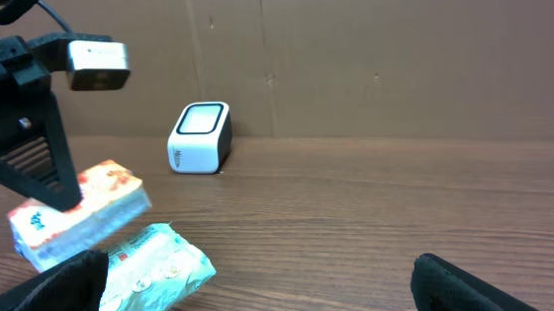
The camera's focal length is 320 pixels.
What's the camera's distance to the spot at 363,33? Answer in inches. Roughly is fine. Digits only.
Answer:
21
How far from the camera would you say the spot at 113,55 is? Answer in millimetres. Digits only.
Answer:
240
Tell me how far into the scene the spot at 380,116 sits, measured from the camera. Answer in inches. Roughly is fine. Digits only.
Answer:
23
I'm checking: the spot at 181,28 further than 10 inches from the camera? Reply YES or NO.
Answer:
YES
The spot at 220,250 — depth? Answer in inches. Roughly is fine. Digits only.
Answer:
14
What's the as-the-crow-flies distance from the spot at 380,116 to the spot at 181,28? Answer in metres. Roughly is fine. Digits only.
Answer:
0.40
